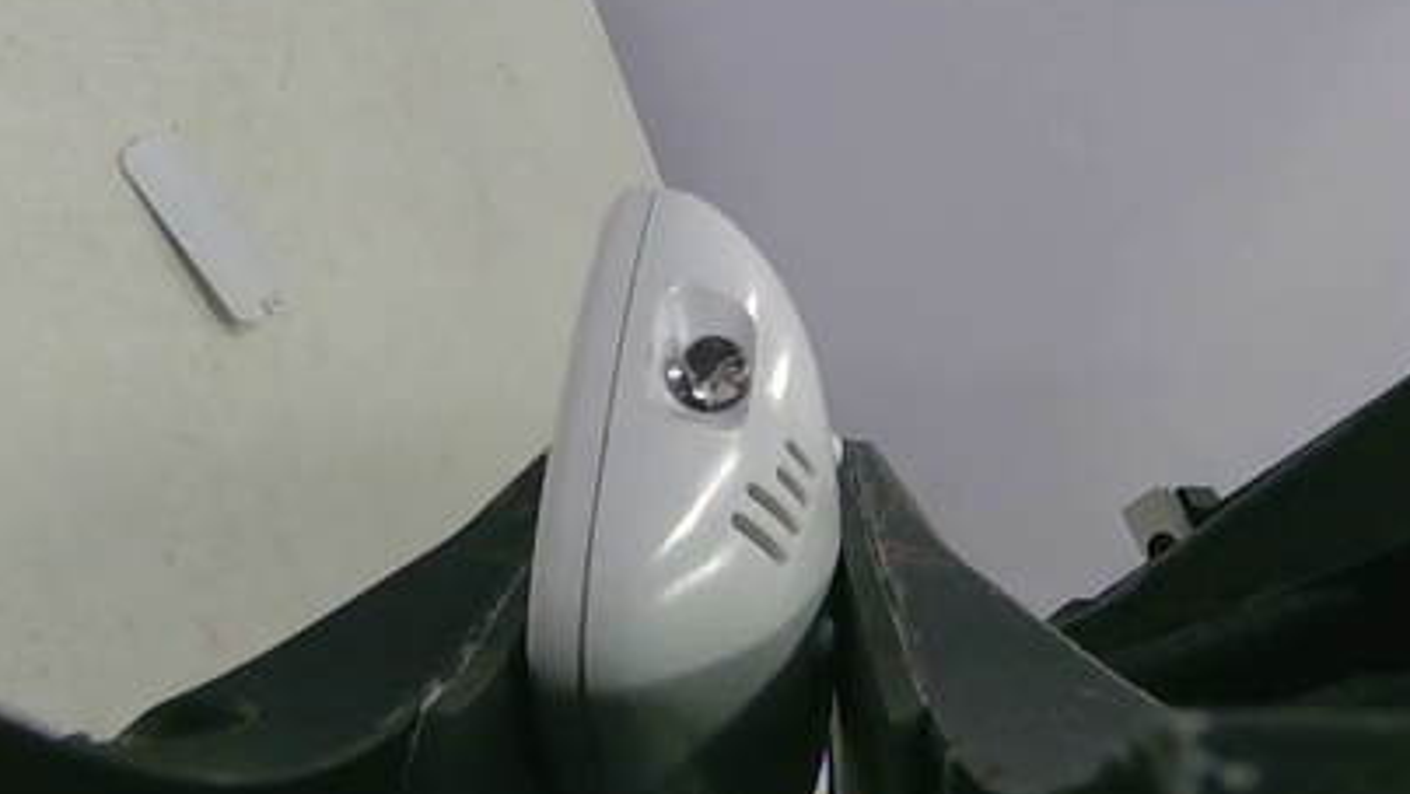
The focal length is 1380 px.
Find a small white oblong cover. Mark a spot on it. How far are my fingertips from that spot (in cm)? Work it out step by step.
Where the fingertips would meet: pixel (723, 461), depth: about 14.9 cm
Small white oblong cover: pixel (208, 225), depth: about 40.3 cm
Forward = object depth - fingertip depth = 40.3 - 14.9 = 25.4 cm
Right of the fingertips: about -16.0 cm
Down from the fingertips: about -4.0 cm
Distance = sqrt(forward^2 + right^2 + down^2) = sqrt(25.4^2 + (-16.0)^2 + (-4.0)^2) = 30.3 cm
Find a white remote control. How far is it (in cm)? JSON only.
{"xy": [680, 620], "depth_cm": 8.8}
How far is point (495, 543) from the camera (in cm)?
10.8
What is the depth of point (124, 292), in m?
0.361
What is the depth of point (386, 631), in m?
0.090
